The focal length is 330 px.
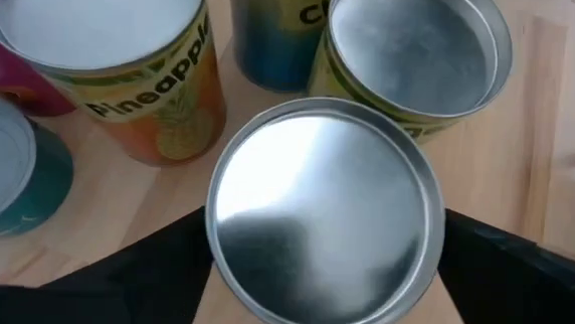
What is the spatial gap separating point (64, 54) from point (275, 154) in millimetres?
71

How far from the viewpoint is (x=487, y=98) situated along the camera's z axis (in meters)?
0.11

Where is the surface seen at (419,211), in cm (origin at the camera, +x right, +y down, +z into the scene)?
(3.8, 1.4, 9.1)

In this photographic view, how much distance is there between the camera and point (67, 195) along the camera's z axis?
0.578 feet

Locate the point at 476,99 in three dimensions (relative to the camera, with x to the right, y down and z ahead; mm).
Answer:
(65, -21, 109)

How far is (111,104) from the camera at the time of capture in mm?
114

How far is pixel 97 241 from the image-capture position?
17.1cm

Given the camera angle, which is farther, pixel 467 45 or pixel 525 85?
pixel 525 85

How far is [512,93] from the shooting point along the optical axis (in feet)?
0.74

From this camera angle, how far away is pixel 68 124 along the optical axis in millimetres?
188

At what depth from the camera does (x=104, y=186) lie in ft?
0.59

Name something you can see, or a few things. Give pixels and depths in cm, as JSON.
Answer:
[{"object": "low teal can", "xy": [6, 169], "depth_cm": 15.1}, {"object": "pineapple can", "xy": [107, 38], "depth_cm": 10.2}, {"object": "silver-topped can", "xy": [323, 214], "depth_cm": 9.0}]

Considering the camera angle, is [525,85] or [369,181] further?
[525,85]

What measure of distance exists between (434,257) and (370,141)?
0.04m

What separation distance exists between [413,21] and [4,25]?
0.13 m

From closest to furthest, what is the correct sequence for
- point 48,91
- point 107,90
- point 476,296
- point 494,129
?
point 476,296, point 107,90, point 48,91, point 494,129

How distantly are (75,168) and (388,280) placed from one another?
17.4 centimetres

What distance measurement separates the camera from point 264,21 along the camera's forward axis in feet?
0.50
